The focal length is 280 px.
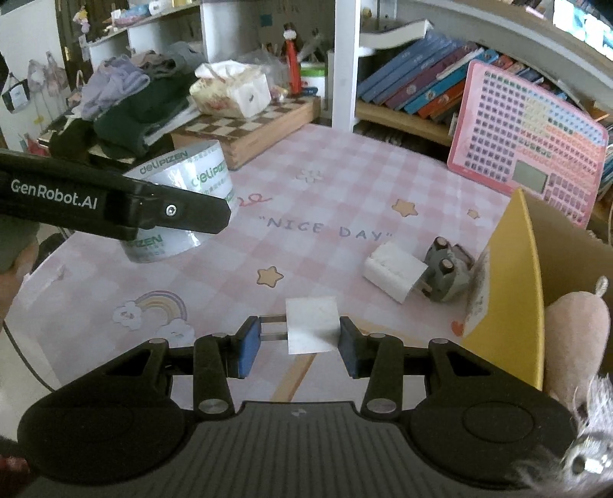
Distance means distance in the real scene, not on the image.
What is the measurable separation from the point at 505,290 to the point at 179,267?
0.30 meters

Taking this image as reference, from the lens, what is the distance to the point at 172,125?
465 millimetres

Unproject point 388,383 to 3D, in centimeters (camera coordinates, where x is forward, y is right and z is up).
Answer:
(6.5, 2.4, -3.3)

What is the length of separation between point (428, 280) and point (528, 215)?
0.11m

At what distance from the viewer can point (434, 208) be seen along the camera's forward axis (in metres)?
0.35

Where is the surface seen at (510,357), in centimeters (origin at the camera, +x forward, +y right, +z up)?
(11.9, 12.0, -5.7)

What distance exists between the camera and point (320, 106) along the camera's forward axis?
55.4 centimetres

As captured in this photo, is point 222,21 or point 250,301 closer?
point 250,301

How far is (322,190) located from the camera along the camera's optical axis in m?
0.37

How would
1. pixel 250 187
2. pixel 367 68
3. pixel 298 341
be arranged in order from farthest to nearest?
pixel 367 68 > pixel 250 187 > pixel 298 341

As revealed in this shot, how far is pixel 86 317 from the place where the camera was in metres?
0.24

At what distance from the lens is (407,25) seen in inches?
13.64

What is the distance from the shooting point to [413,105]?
18.96 inches

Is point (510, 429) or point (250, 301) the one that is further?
point (250, 301)

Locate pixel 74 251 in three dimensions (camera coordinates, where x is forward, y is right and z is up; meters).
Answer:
(0.304, -0.300, 0.005)

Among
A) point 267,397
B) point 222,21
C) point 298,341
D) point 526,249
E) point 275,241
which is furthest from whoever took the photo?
point 222,21

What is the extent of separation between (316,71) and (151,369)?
63.2 cm

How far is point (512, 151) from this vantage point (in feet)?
1.17

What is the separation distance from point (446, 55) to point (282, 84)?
34.0 cm

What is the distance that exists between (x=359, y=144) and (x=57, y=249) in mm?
522

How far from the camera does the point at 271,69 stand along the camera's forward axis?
507 millimetres

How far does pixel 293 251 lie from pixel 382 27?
2.111 ft

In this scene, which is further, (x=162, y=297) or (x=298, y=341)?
(x=162, y=297)
